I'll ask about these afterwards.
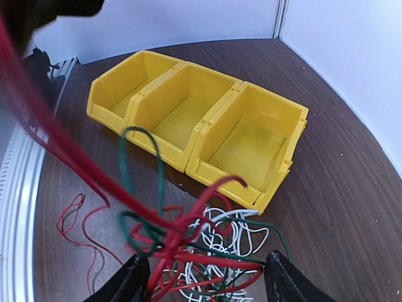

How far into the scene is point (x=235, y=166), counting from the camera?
336 millimeters
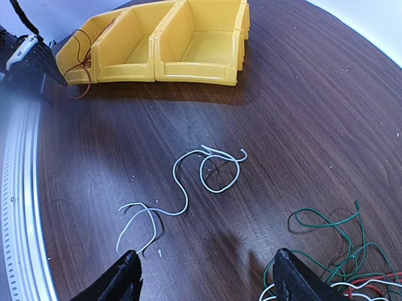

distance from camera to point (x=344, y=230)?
188 millimeters
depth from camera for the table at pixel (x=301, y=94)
278 millimeters
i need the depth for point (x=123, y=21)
341 millimeters
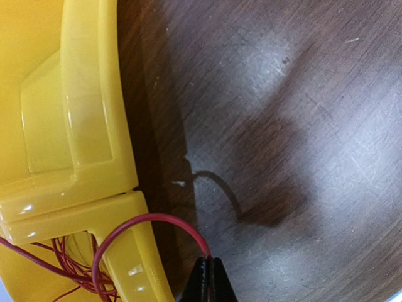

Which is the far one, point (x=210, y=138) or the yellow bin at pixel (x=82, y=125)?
point (x=210, y=138)
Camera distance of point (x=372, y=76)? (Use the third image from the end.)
376 millimeters
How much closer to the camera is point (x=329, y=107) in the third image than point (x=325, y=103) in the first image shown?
362 millimeters
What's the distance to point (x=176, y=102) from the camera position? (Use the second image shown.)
308 millimeters
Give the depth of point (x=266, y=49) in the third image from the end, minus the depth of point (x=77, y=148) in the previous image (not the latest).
293 millimeters
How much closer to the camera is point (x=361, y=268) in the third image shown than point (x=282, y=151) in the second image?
153 millimeters
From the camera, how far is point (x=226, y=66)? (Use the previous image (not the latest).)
265 millimeters
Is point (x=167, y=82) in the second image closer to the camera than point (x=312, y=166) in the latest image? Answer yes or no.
no
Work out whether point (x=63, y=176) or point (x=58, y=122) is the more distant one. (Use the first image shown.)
point (x=58, y=122)
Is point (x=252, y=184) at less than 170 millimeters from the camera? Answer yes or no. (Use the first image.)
no
